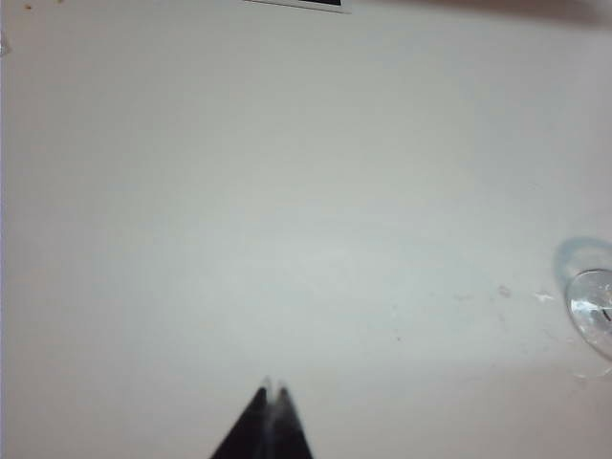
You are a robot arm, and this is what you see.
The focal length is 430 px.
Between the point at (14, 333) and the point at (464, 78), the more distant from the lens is the point at (464, 78).
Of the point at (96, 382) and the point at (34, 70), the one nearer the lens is the point at (96, 382).
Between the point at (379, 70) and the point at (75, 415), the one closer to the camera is the point at (75, 415).
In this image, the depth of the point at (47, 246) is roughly 10.5 in.
